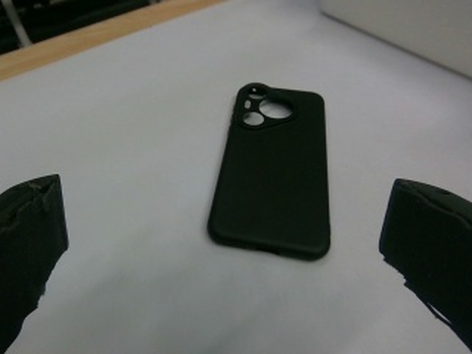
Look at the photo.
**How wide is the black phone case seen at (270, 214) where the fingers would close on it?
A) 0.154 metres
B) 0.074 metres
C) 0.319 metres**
B) 0.074 metres

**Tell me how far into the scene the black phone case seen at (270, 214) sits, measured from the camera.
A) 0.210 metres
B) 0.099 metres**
A) 0.210 metres

